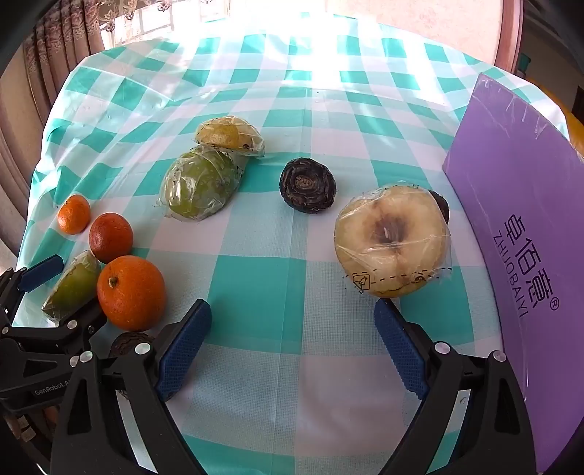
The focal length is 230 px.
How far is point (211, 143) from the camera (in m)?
0.147
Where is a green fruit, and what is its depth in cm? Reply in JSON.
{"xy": [201, 180], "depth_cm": 14.1}
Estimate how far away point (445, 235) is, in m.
0.092
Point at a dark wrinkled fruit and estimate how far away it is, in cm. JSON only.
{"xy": [307, 183], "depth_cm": 14.5}
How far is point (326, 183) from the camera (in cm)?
14.3
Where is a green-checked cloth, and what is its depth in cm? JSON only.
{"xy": [295, 384], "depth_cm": 9.5}
